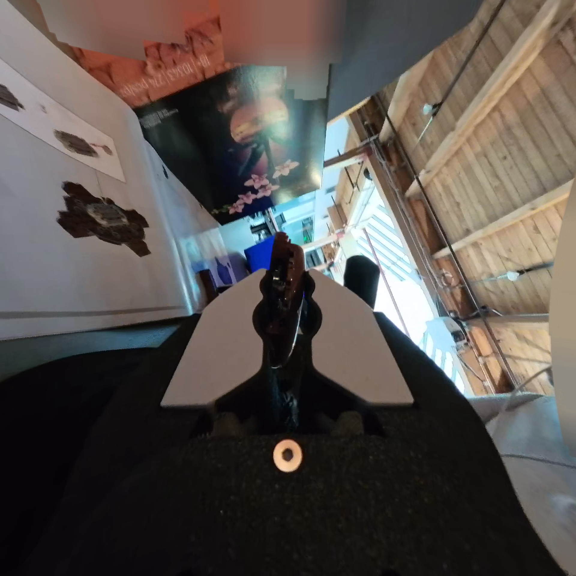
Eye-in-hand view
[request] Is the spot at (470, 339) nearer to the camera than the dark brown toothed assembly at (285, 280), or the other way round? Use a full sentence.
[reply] Between the dark brown toothed assembly at (285, 280) and the spot at (470, 339), the one more in the foreground is the dark brown toothed assembly at (285, 280).
